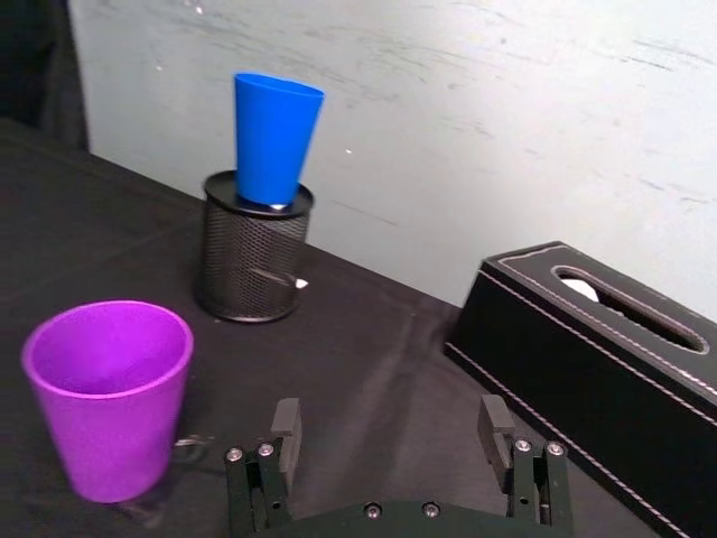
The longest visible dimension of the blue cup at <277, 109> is 0.095 m.
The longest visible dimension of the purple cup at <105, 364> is 0.092 m.
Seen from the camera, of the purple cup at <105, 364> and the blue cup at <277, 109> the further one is the blue cup.
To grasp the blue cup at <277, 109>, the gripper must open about 0.049 m.
